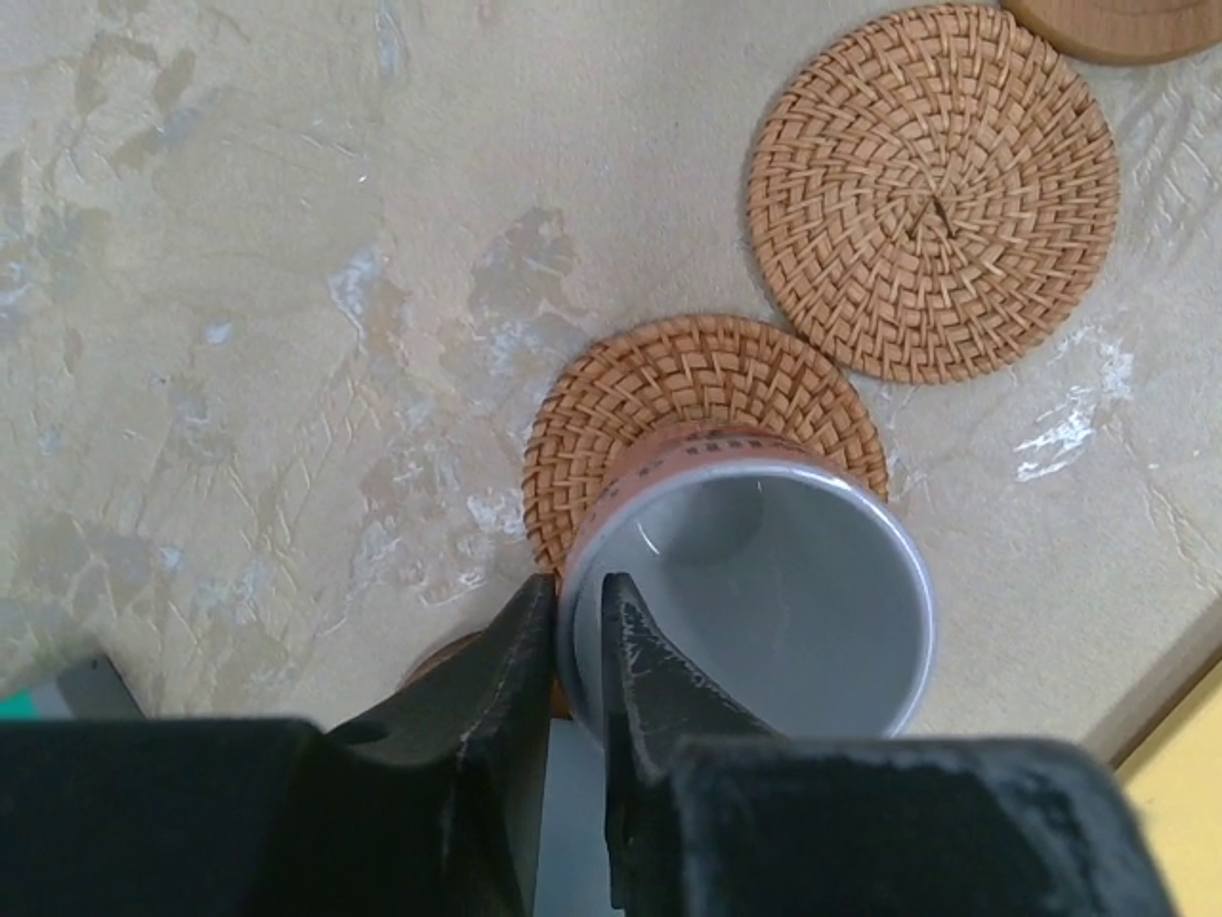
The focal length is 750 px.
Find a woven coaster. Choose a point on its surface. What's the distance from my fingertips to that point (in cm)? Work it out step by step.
Where the fingertips would meet: pixel (579, 590), depth ≈ 14.8 cm
Woven coaster: pixel (936, 180), depth ≈ 20.0 cm
Forward = object depth − fingertip depth = 20.0 − 14.8 = 5.2 cm
Right of the fingertips ≈ 9.4 cm
Down from the fingertips ≈ -10.2 cm
Total distance = √(forward² + right² + down²) = √(5.2² + 9.4² + (-10.2)²) = 14.8 cm
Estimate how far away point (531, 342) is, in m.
0.22
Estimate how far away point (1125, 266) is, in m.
0.20
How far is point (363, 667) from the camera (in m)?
0.24
